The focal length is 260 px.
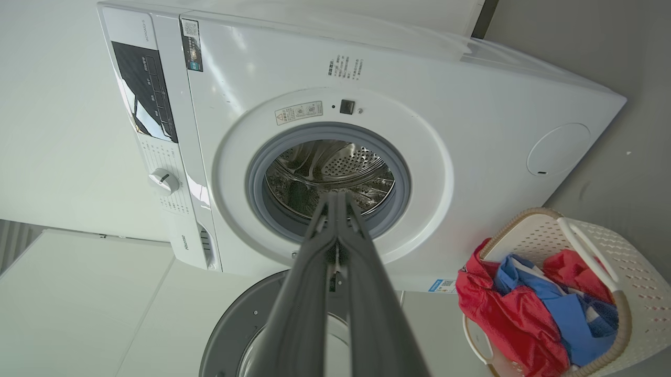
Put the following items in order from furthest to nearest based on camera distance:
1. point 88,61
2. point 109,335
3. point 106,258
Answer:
point 106,258 > point 109,335 > point 88,61

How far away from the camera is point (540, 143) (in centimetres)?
44.8

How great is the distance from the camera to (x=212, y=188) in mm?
513

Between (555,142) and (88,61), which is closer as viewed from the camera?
(555,142)

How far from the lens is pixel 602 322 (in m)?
0.365

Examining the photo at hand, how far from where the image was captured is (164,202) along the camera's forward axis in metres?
0.560

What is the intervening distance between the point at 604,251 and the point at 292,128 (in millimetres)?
493

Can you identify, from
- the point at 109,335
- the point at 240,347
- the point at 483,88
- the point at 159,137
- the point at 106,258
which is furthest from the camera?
the point at 106,258

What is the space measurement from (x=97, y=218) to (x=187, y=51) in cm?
164.5

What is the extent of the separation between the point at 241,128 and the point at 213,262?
40.5cm

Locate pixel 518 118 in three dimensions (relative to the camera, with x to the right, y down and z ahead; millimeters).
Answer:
(304, -110, 418)

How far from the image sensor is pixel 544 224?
1.493 ft

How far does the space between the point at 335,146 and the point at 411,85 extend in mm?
519

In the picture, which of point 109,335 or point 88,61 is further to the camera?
point 109,335

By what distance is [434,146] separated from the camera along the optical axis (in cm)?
46.9

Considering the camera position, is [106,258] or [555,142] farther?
[106,258]

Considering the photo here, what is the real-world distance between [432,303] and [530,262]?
1.966ft

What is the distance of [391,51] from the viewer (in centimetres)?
35.6

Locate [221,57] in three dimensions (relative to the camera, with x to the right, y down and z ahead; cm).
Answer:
(-15.8, -18.0, 36.3)

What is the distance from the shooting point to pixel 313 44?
351 mm

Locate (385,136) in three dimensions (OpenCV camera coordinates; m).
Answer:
(0.093, -0.086, 0.461)

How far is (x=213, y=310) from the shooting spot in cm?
127.8

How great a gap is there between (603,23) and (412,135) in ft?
1.487
